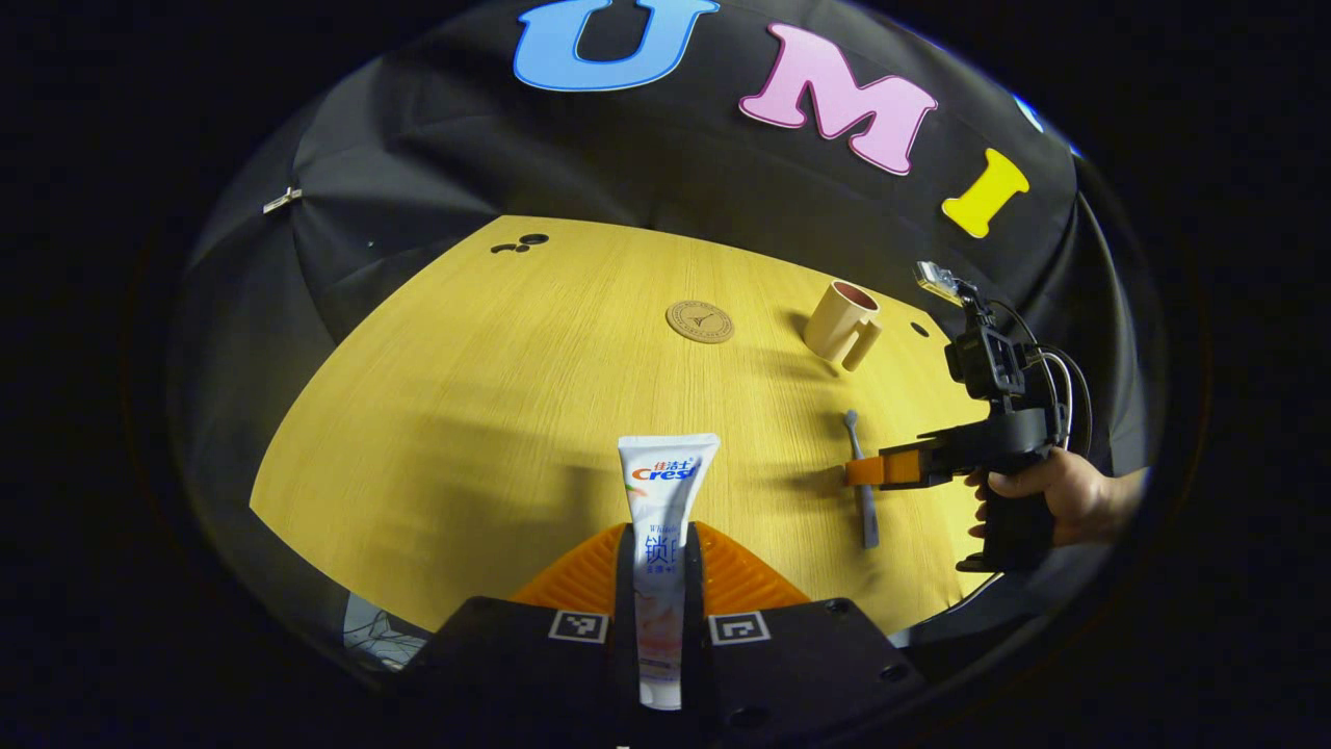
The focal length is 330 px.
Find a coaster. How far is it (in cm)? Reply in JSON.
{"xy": [700, 320], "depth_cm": 42.2}
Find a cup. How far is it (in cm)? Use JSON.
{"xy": [843, 329], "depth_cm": 38.4}
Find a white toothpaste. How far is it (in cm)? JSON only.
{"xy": [668, 461], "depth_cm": 12.9}
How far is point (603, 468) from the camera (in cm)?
24.6
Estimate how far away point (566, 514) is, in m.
0.210
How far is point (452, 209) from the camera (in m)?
0.498
